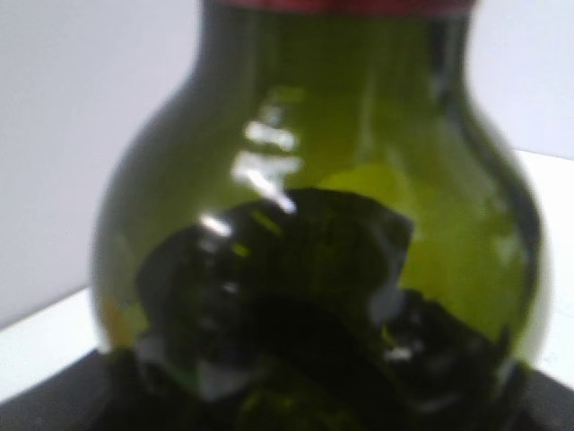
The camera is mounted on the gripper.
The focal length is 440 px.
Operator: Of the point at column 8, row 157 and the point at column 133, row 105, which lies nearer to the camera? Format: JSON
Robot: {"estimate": "point at column 8, row 157"}
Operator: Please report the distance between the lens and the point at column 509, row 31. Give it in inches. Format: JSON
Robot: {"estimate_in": 22.1}
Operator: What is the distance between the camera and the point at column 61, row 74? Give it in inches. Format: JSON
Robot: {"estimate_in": 11.6}
